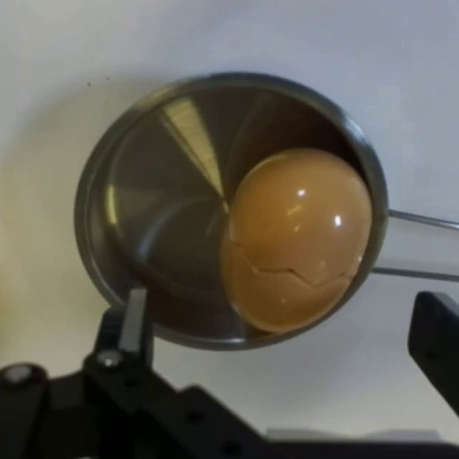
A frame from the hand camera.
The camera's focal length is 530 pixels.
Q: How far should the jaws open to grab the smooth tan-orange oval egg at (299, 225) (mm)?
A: 40 mm
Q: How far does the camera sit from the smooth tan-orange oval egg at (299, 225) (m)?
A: 0.151 m
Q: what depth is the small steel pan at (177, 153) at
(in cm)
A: 17.4 cm
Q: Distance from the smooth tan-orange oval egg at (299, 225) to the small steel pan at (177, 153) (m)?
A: 0.049 m
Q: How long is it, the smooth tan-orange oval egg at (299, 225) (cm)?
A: 5.7 cm
